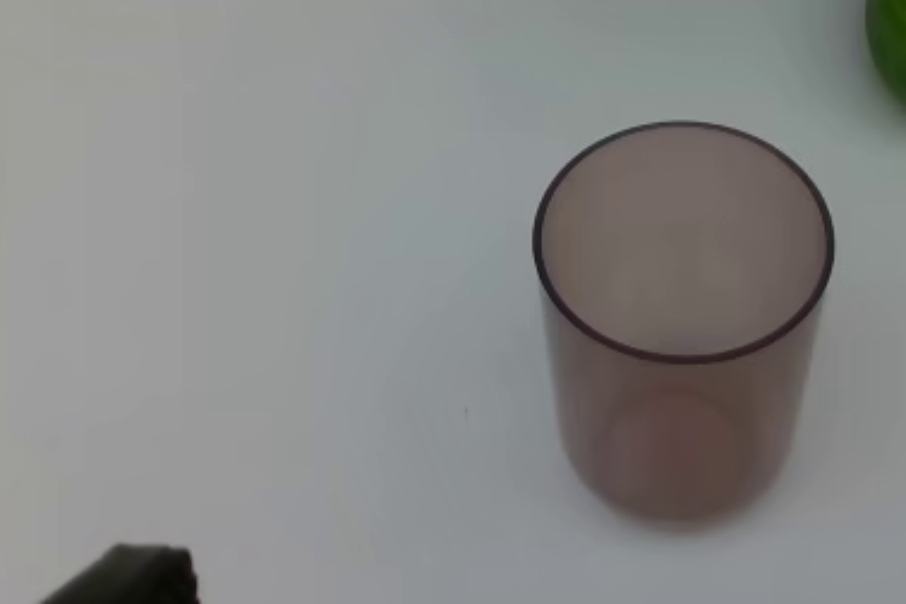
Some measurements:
What is the longest measurement of the translucent purple-brown cup?
10.8 centimetres.
Give me the width of the translucent purple-brown cup, please.
6.2 centimetres.
